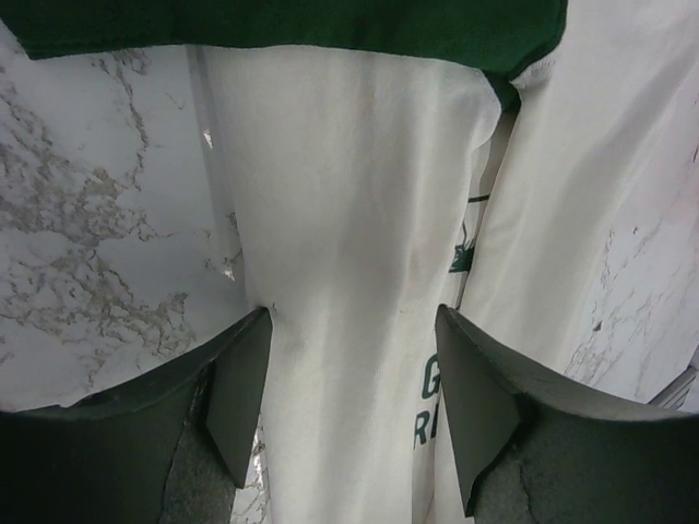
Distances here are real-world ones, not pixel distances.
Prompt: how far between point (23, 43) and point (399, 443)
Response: 221 millimetres

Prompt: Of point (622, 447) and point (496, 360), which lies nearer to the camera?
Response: Point (622, 447)

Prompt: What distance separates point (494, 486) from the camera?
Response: 88 millimetres

